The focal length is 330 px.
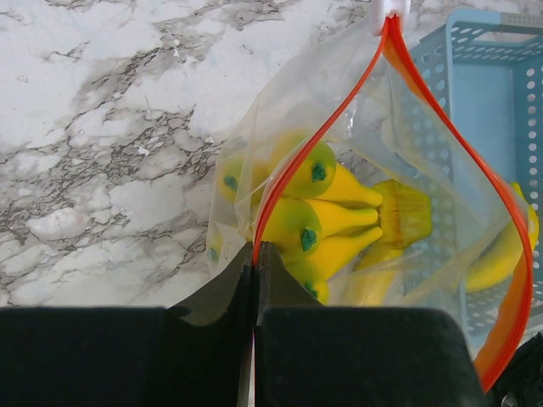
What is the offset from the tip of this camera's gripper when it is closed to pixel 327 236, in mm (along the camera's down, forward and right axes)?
(3, 103, 47)

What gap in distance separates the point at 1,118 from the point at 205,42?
0.537 ft

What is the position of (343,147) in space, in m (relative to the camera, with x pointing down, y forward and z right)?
(-0.062, 0.337, 0.069)

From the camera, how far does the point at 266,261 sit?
0.380 feet

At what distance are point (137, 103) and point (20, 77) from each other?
0.258 feet

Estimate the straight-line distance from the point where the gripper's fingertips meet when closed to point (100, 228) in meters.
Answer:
0.172

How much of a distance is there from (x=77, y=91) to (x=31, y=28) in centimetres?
5.1

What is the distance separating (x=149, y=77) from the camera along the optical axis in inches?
10.57

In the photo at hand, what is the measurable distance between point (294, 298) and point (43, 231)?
242mm

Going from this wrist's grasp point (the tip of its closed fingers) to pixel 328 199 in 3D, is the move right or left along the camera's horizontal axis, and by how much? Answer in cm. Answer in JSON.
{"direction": "right", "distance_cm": 4.8}

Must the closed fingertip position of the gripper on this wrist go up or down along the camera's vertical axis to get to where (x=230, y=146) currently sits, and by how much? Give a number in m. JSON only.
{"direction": "up", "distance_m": 0.072}

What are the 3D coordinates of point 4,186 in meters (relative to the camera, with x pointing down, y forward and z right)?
(-0.015, 0.237, -0.195)

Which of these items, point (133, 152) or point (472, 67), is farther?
point (472, 67)

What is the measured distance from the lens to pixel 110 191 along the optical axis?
0.860ft

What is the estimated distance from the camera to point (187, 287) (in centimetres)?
28.7

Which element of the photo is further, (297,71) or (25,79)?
(297,71)

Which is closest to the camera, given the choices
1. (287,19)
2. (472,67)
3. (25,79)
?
(25,79)

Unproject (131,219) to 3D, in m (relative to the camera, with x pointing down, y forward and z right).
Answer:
(0.009, 0.268, -0.116)

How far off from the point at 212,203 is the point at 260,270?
7.14 inches

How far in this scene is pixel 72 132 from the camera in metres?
0.251

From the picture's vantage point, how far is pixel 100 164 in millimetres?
259

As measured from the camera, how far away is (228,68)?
0.954ft

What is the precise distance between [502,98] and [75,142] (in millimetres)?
470

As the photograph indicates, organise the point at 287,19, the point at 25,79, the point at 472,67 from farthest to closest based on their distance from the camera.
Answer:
1. the point at 472,67
2. the point at 287,19
3. the point at 25,79

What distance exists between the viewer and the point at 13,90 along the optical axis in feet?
0.777

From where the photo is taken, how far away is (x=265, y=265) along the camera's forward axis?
0.362 ft

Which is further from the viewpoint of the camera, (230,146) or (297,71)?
(297,71)
